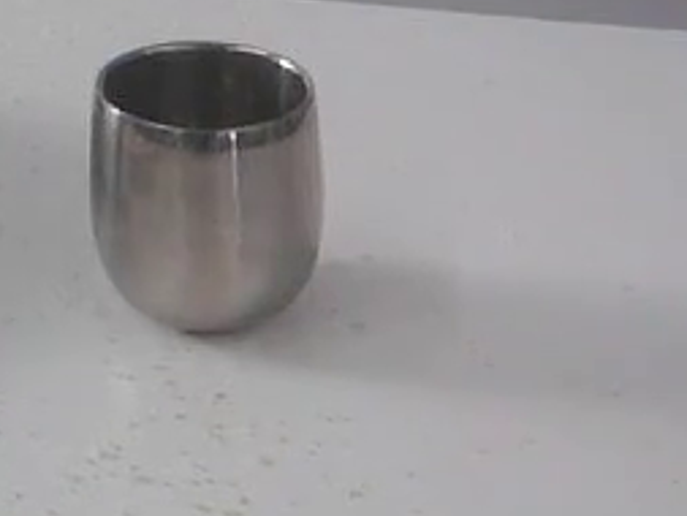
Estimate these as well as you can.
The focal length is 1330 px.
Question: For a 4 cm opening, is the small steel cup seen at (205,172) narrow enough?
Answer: no

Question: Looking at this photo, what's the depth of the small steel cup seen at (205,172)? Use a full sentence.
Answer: From the lens, the small steel cup seen at (205,172) is about 40.8 cm away.

